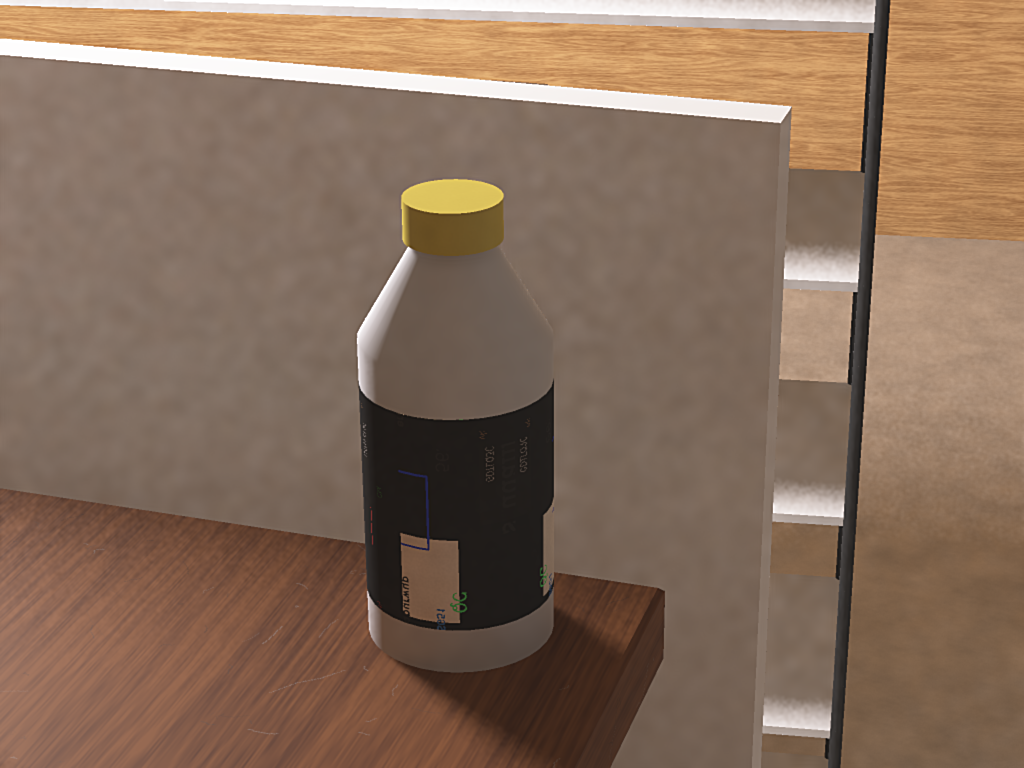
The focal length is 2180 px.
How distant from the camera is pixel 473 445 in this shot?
64.0 centimetres

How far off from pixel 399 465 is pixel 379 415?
0.016 m

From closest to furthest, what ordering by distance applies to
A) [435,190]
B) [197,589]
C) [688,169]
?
1. [435,190]
2. [197,589]
3. [688,169]

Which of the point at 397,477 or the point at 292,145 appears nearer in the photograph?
the point at 397,477

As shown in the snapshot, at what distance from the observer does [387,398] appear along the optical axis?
64.1 centimetres

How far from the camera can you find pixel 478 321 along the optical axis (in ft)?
2.075

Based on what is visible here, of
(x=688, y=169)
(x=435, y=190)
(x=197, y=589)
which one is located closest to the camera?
(x=435, y=190)

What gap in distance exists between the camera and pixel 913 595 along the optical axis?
2297mm

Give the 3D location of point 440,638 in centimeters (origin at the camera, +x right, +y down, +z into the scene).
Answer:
(-2.2, 7.8, 66.7)

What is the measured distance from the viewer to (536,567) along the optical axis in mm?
670

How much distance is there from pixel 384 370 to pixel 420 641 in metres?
0.090

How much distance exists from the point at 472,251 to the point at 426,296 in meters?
0.019

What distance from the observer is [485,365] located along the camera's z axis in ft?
2.072

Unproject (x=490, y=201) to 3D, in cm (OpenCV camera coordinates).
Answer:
(-0.6, -5.3, 63.4)

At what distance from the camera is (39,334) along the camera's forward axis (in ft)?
2.949

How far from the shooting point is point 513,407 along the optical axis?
641mm

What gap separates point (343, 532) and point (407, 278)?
0.892 feet

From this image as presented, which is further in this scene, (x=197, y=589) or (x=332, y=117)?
(x=332, y=117)

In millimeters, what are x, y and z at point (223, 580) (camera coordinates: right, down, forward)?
(-96, 65, 725)

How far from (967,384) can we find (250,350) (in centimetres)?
203.0

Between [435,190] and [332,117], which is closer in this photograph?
[435,190]

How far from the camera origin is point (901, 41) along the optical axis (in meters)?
3.146

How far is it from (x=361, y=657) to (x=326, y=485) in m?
0.211
